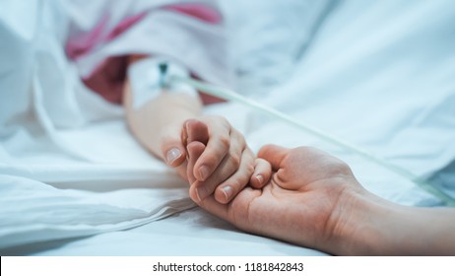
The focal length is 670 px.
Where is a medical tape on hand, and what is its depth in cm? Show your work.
Position in the image: (154, 80)
Edges: (130, 82), (188, 76)
Apparent size = √((188 − 130)² + (82 − 76)²) = 58 px
Physical size ≈ 5.5 cm
Depth = focal length × physical size ÷ apparent size = 670 × 5.5 ÷ 58 = 63.5 cm
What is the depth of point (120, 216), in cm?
44.5
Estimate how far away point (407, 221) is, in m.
0.403
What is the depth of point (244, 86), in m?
0.692
